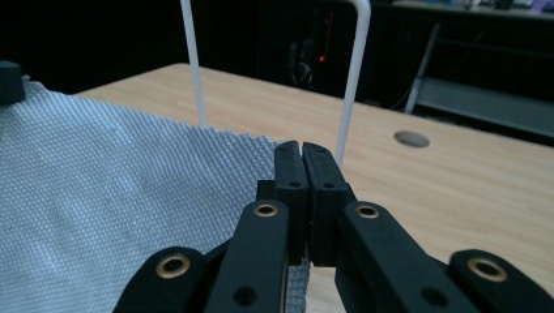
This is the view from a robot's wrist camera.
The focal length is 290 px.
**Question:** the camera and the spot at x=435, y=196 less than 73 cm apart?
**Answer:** Yes.

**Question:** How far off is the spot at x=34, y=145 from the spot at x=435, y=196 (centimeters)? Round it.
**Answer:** 35 cm.

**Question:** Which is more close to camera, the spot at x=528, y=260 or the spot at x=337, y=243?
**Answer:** The spot at x=337, y=243.

